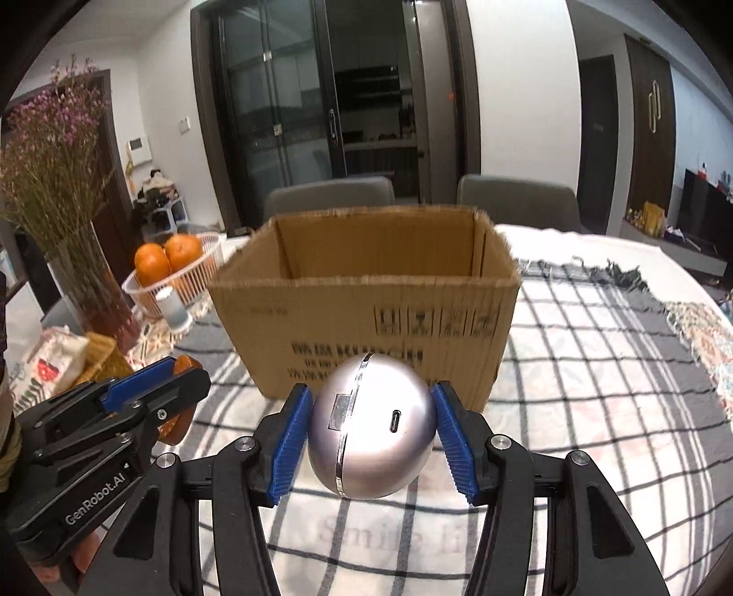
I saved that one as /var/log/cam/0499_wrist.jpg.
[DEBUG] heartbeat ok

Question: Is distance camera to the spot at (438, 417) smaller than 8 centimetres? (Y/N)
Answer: N

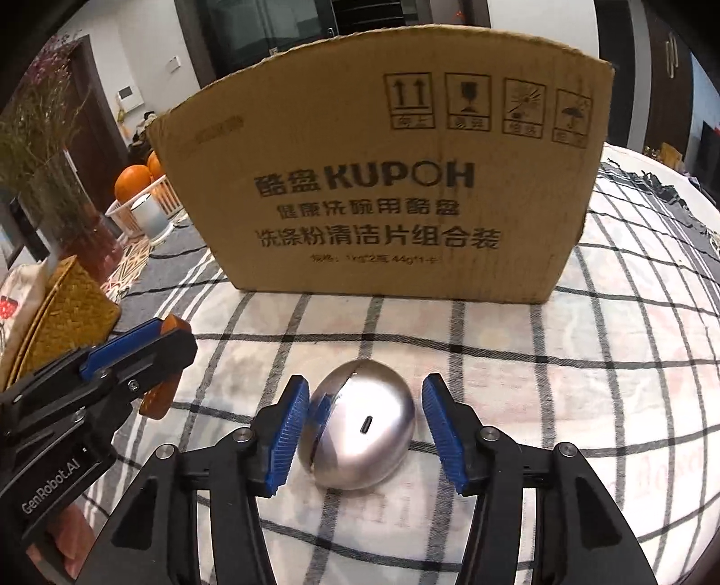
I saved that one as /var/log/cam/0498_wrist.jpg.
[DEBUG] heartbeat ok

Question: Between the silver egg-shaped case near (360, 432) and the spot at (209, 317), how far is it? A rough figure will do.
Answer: approx. 16 centimetres

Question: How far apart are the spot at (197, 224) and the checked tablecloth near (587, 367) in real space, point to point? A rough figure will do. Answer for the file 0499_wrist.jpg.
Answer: approx. 194 centimetres

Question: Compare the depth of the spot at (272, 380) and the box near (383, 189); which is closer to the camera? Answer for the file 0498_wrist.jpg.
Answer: the box near (383, 189)

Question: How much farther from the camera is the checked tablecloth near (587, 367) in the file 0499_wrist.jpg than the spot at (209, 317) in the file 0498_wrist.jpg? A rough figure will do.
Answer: 6 centimetres

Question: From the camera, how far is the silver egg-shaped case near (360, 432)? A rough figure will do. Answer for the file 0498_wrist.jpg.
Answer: approx. 10 centimetres

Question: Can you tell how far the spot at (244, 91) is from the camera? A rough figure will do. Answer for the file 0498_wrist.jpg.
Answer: approx. 8 centimetres

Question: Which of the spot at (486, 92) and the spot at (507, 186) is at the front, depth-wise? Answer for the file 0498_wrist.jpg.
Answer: the spot at (486, 92)

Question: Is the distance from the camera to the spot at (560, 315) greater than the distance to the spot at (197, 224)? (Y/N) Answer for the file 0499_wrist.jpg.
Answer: N

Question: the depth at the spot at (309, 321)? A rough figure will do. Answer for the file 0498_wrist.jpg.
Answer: approx. 18 centimetres

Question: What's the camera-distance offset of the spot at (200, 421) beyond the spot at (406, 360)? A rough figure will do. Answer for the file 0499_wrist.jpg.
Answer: approx. 6 centimetres

